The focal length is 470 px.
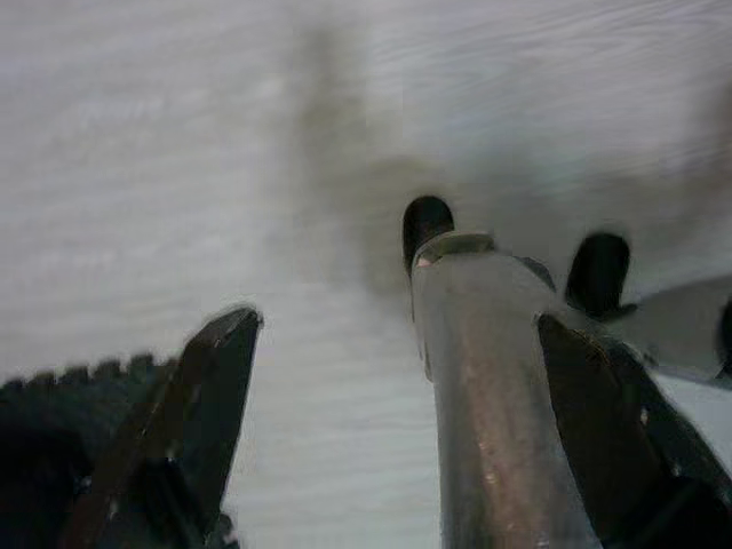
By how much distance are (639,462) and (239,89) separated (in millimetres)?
653

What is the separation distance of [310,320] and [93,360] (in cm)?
33.4

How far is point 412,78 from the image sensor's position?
0.599 meters

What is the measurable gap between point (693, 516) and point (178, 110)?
2.265 feet

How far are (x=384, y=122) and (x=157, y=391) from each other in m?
0.586

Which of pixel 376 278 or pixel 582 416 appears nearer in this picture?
pixel 582 416

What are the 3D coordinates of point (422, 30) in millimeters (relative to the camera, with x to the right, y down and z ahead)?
(68, -309, 587)

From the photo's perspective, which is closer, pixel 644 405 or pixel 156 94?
pixel 644 405

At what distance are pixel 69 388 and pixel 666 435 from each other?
769 millimetres

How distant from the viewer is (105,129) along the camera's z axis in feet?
2.046

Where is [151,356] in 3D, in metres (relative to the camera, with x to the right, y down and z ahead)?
(-0.319, 0.122, 0.677)

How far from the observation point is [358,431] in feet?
2.274

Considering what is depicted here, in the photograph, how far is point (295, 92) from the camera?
62.1cm

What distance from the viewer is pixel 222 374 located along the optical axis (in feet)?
0.273

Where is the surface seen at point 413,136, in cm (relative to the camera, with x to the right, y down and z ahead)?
(5.8, -18.1, 61.5)

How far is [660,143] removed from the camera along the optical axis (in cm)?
59.4

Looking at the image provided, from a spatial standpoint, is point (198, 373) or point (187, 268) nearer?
point (198, 373)

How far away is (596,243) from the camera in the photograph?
0.610 m

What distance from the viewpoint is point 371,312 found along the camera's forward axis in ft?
2.163

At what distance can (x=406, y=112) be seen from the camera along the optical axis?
611 mm

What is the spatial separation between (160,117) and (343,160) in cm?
25.7
